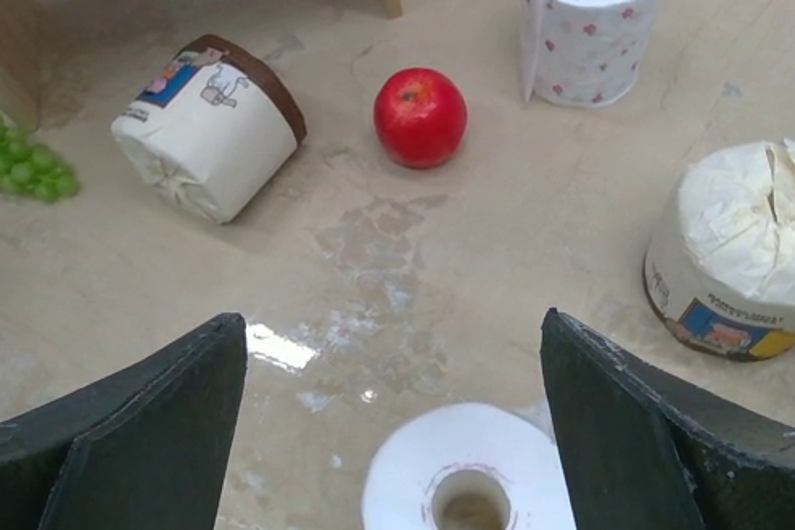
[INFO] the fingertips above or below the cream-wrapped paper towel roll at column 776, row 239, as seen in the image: below
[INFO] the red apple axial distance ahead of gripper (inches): 12.6
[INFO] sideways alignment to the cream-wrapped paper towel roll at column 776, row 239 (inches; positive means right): 8.3
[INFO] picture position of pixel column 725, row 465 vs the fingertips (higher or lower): lower
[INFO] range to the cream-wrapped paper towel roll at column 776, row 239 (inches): 13.7
